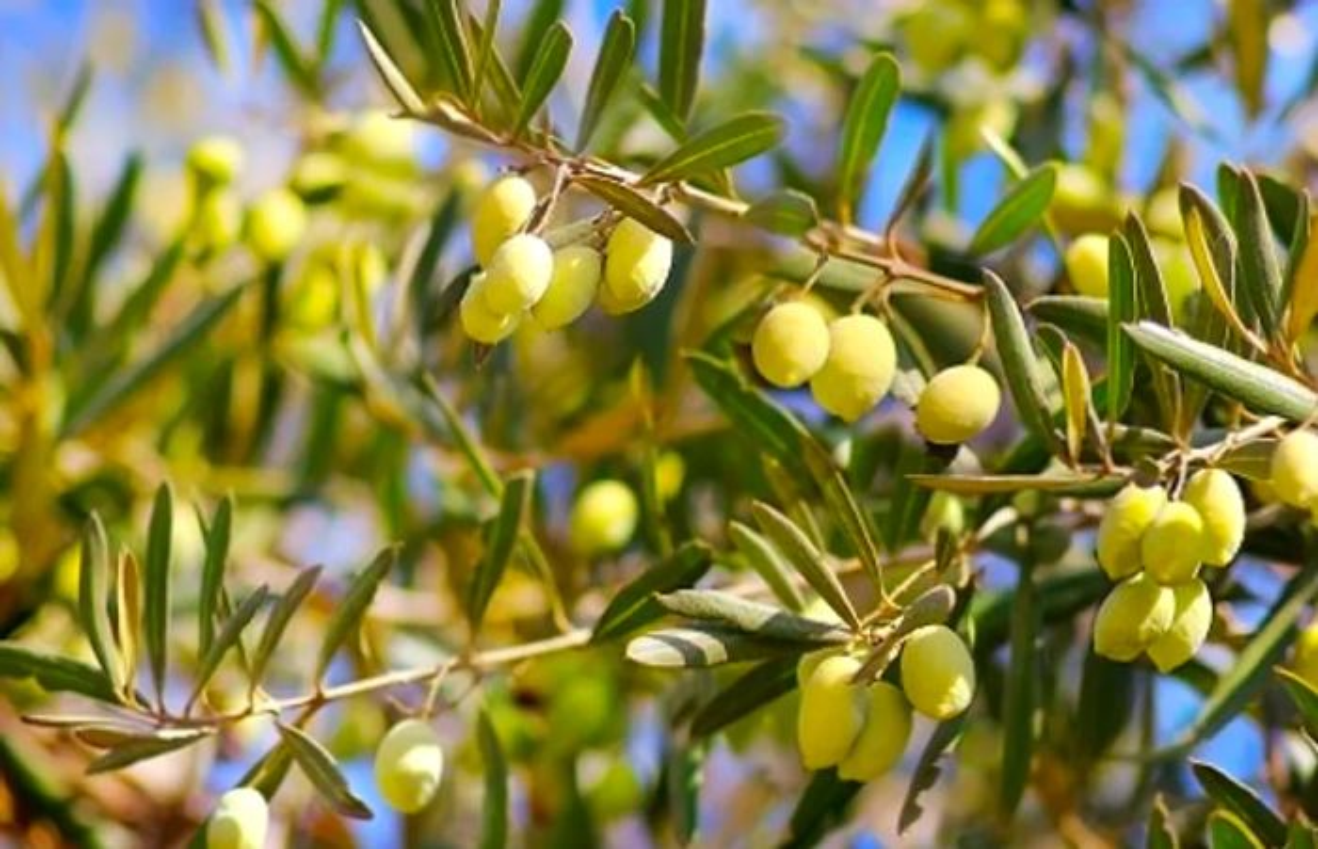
From the lens, the unripe olive near (829,712) is about 63 cm away.
From the lens, the shaded leaf near (865,128) is about 74 cm away.
From the lens, the narrow green leaf near (159,586) is about 73 cm away.
From the lens, the olive cluster near (867,371) is about 66 cm away.
Taking the olive cluster near (867,371) and the unripe olive near (829,712) at their real sizes, the bigger is the olive cluster.
Judging from the image, the narrow green leaf near (159,586) is about 4 cm long.
